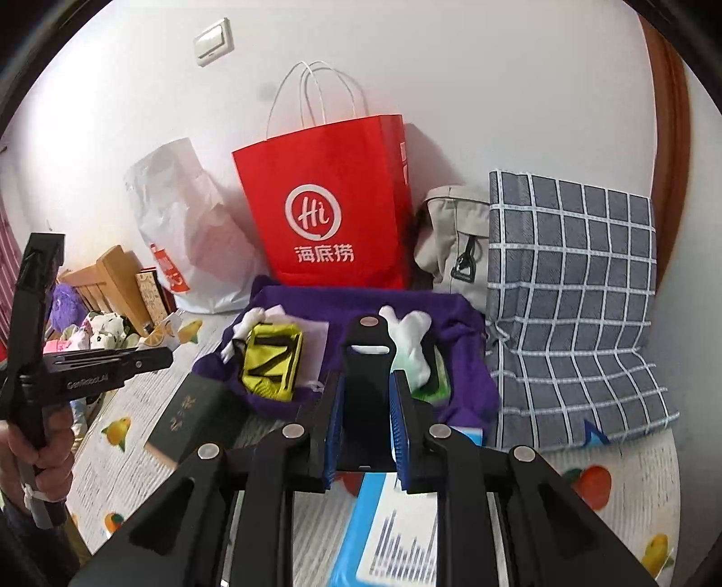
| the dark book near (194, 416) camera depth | 9.4 in. |
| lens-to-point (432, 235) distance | 15.1 in. |
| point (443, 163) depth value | 15.1 in. |
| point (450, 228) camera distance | 13.6 in. |
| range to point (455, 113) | 12.8 in. |
